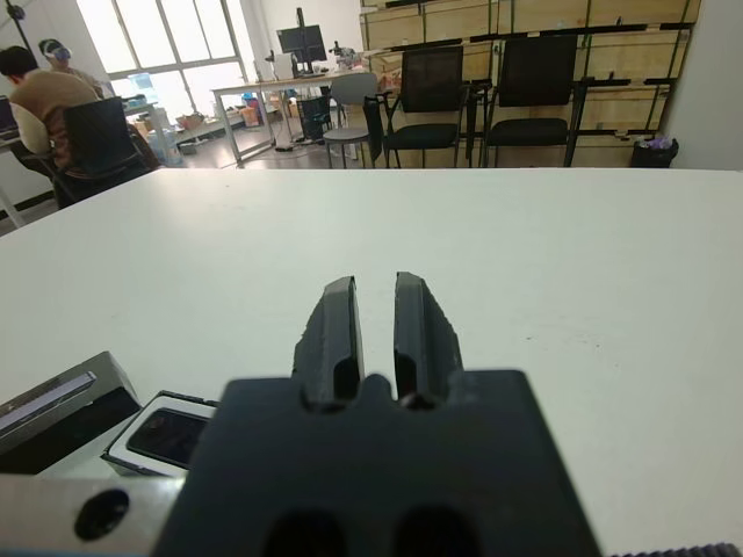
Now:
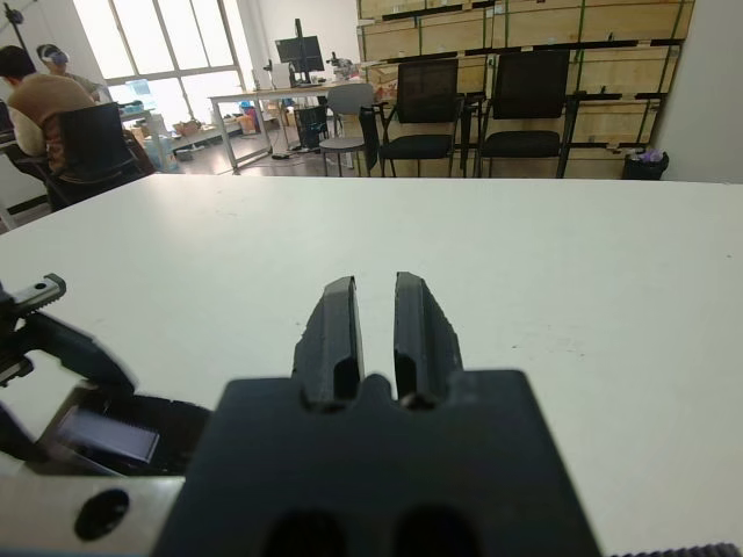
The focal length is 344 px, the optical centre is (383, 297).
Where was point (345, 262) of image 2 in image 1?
[349, 258]
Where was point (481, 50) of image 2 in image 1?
[486, 36]
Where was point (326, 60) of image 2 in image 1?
[329, 50]
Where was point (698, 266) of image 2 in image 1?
[711, 256]
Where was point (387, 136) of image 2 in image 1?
[391, 126]
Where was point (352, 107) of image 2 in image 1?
[356, 97]
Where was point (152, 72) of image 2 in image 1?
[154, 65]
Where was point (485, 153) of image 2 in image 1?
[491, 142]
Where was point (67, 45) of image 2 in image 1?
[70, 40]
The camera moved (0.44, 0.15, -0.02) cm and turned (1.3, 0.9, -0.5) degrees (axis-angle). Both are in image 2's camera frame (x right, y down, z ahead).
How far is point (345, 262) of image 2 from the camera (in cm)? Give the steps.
In image 1: (349, 258)
Lens distortion: small
With the camera's turn undone = (349, 258) rotated by (-1.3, -0.9, 0.5) degrees = (344, 266)
Parallax in y = 266 - 262 = 4 px, too small to triangulate
Depth by eye: about 40.0 cm
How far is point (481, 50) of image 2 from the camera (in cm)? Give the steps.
In image 1: (486, 36)
Lens distortion: small
With the camera's turn undone = (486, 36) rotated by (-1.3, -0.9, 0.5) degrees = (481, 50)
Parallax in x = 481 - 481 = 0 px, too small to triangulate
Depth by eye: about 253.6 cm
